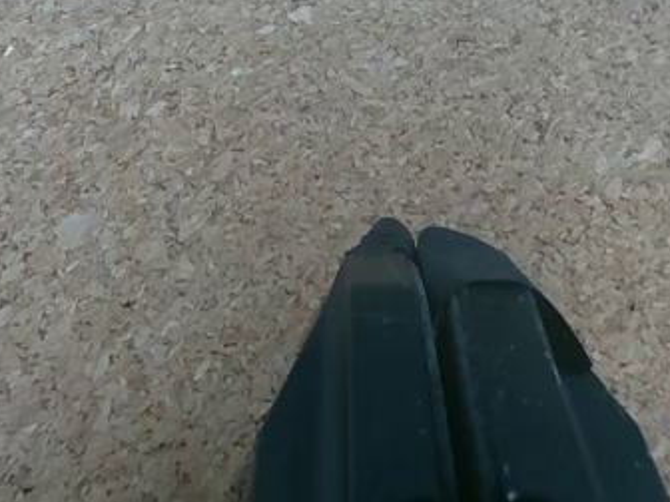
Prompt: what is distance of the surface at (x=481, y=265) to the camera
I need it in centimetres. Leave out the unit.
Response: 8.9

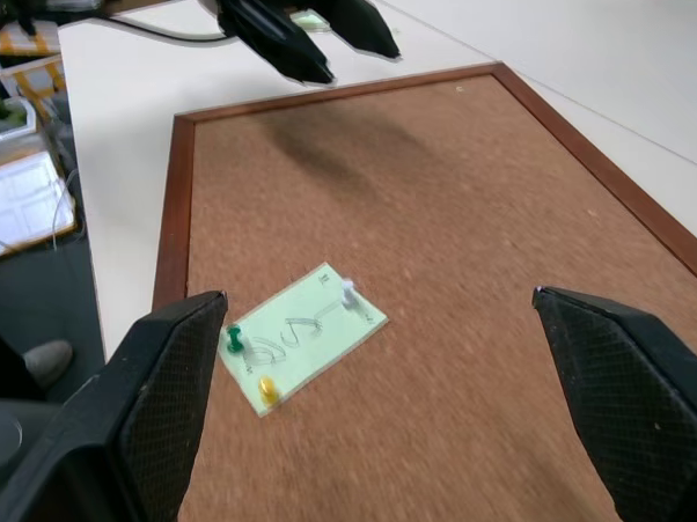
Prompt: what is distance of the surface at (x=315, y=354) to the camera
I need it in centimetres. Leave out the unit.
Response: 21.1

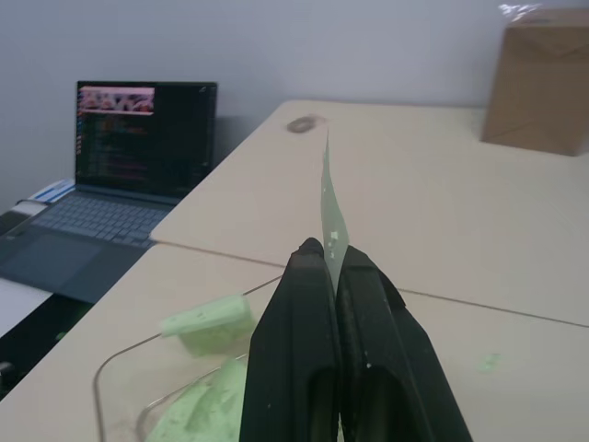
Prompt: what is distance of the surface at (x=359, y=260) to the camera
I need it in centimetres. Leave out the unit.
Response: 7.9

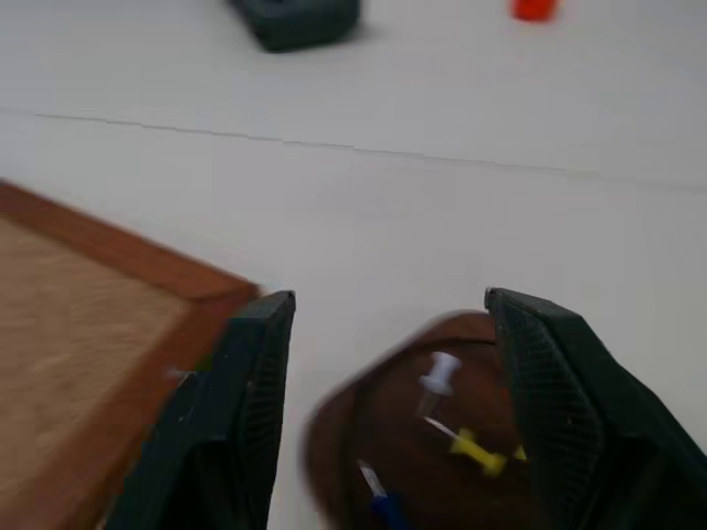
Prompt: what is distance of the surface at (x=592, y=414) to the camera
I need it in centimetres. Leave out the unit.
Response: 6.1

